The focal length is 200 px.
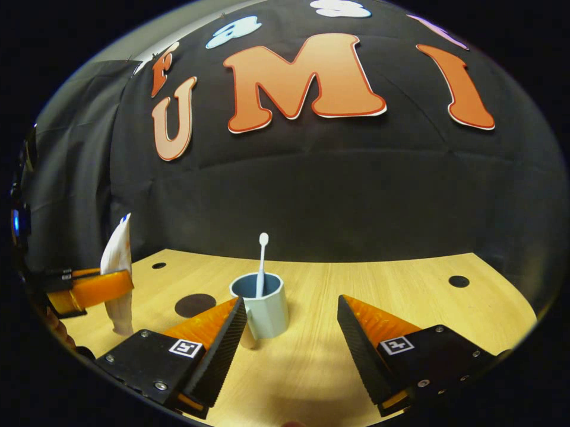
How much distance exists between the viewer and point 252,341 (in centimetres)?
19.9

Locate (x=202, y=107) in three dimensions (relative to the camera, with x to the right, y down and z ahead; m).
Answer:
(-0.231, -0.338, 0.413)

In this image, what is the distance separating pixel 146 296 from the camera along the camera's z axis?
336mm

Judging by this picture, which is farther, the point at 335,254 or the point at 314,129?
the point at 335,254

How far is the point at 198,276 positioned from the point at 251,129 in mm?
453

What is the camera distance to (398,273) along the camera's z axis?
1.201 feet

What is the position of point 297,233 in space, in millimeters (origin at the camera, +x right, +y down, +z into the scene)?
(32, 58, 471)

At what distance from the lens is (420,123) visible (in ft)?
0.890

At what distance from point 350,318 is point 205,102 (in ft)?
1.914

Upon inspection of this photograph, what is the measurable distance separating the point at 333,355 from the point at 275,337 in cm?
9.8

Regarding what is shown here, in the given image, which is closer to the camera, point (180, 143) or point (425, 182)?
point (425, 182)

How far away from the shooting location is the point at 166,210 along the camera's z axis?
0.616 meters

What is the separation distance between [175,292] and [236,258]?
0.766 ft

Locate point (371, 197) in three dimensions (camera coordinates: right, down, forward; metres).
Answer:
(0.185, -0.041, 0.376)

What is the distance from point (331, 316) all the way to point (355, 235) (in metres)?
0.225

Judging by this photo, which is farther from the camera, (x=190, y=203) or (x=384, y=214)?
(x=190, y=203)

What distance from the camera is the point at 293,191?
42.9 cm

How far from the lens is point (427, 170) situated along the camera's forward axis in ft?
1.007

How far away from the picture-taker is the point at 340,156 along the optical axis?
0.364m

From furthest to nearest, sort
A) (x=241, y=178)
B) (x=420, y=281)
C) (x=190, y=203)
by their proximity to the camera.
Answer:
1. (x=190, y=203)
2. (x=241, y=178)
3. (x=420, y=281)

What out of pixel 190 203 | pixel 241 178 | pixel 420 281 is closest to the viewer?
pixel 420 281

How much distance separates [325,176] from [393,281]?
0.989 ft

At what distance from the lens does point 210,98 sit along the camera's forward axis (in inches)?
15.56
